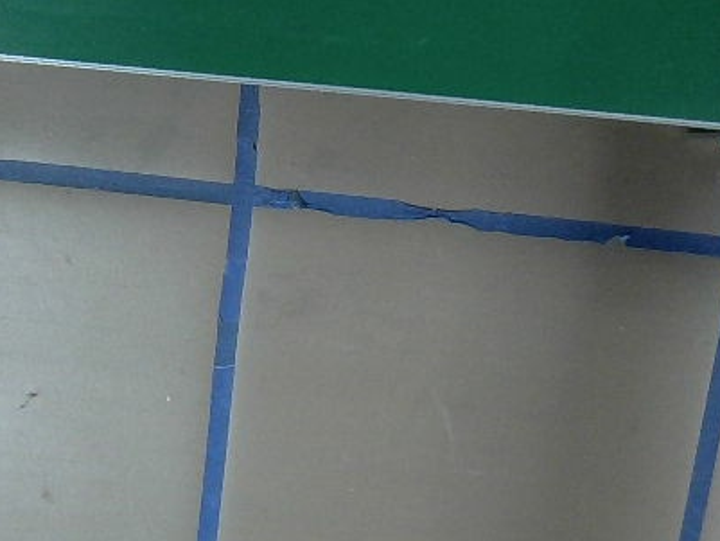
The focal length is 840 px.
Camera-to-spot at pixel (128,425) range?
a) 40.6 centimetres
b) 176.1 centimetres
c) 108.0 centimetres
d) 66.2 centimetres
a) 40.6 centimetres
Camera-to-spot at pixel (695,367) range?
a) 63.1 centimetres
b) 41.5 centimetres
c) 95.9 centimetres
b) 41.5 centimetres
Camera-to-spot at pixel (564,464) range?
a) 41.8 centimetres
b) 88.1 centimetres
a) 41.8 centimetres
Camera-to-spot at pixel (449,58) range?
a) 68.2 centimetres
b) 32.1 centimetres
b) 32.1 centimetres
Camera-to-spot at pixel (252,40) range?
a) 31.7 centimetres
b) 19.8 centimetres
a) 31.7 centimetres
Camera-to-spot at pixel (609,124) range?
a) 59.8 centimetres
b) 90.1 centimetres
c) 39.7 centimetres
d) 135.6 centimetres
c) 39.7 centimetres
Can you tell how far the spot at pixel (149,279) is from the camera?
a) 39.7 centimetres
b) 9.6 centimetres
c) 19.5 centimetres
a) 39.7 centimetres
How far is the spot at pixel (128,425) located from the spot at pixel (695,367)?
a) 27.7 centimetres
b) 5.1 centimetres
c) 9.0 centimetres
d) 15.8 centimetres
a) 27.7 centimetres
